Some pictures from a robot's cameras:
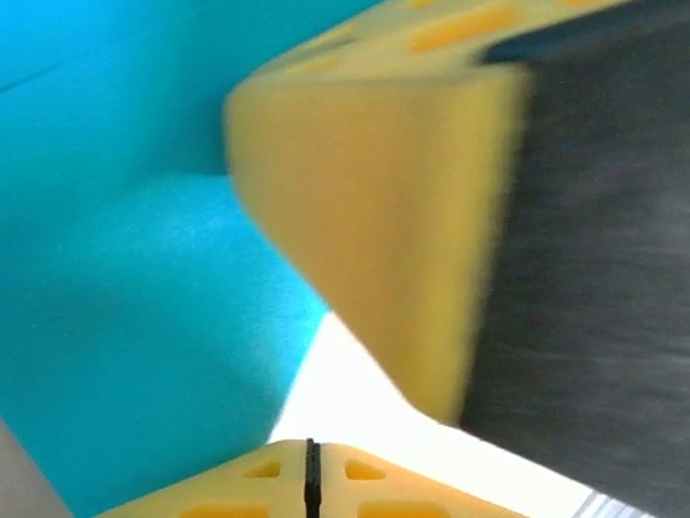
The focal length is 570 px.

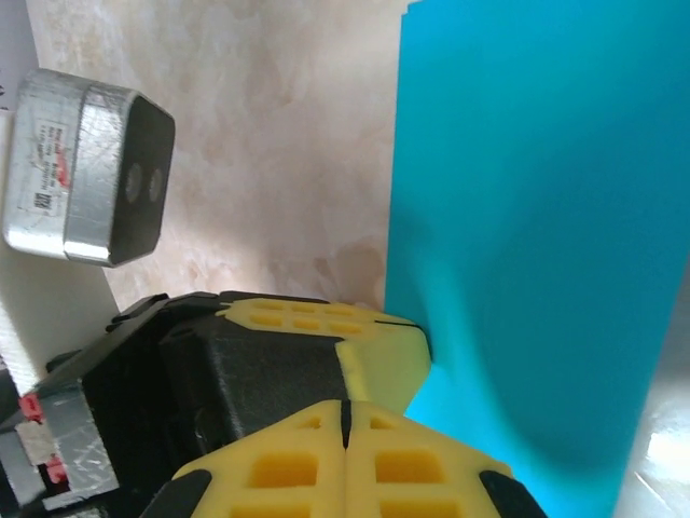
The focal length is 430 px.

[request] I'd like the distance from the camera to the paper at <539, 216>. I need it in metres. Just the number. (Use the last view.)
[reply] 0.108
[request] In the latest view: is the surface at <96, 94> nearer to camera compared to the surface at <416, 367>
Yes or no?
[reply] yes
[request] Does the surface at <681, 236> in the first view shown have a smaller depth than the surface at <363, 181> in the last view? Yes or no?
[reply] yes
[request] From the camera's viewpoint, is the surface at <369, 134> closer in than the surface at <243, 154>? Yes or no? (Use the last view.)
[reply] yes
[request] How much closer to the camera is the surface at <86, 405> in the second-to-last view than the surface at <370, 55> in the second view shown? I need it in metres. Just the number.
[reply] 0.064
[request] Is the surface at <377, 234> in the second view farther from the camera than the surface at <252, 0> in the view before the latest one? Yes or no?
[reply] yes
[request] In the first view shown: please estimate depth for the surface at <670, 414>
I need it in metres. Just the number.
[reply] 0.050
